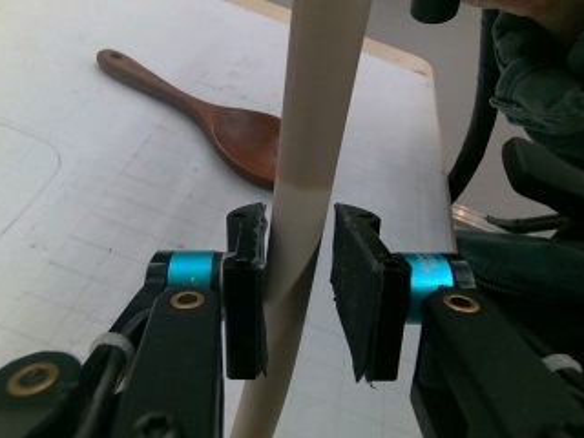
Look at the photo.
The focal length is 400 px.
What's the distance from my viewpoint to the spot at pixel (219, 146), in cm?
Maybe 28 centimetres.
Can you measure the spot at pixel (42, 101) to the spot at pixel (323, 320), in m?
Around 0.25 metres, point to point.
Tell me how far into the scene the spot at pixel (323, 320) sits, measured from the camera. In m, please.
Looks like 0.23 metres.
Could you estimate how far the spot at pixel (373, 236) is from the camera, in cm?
The spot at pixel (373, 236) sits about 9 centimetres away.
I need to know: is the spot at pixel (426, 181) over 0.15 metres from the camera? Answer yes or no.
Yes
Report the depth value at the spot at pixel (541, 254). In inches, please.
It's roughly 14 inches from the lens.
